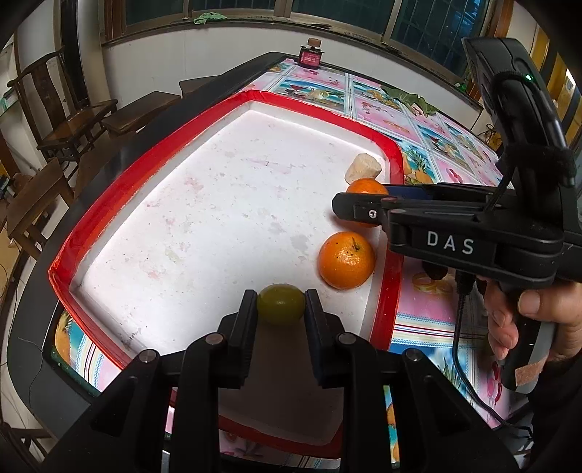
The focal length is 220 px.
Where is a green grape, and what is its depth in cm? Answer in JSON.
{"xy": [280, 303], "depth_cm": 11.0}
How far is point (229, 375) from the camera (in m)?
0.064
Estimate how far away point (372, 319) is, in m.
0.127
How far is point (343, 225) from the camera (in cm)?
17.3
